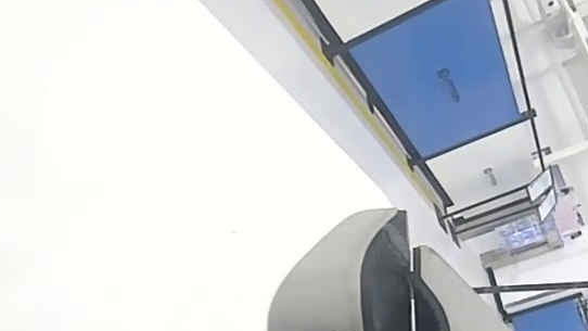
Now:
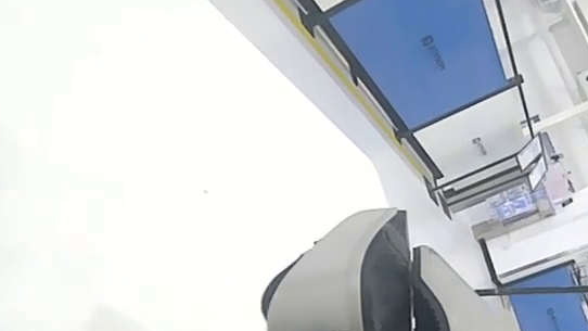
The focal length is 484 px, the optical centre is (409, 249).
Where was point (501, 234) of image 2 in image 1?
[509, 264]
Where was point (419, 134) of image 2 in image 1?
[431, 162]
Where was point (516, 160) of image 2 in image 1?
[527, 191]
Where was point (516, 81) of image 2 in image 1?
[529, 115]
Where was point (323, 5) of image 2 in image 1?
[345, 37]
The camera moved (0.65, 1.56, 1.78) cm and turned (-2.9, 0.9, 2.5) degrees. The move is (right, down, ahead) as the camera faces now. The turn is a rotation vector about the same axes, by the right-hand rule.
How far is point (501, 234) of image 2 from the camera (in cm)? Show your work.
In image 1: (509, 264)
Lens distortion: small
With the camera's turn undone = (509, 264) rotated by (2.9, -0.9, -2.5) degrees = (501, 235)
Shift in y = 235 − 234 = 1 px, too small to triangulate
Depth by eye ≈ 461.7 cm
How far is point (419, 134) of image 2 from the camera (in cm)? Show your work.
In image 1: (431, 162)
Lens distortion: small
With the camera's turn undone = (431, 162) rotated by (2.9, -0.9, -2.5) degrees = (419, 136)
Shift in y = 136 − 134 = 2 px, too small to triangulate
Depth by eye ≈ 358.0 cm
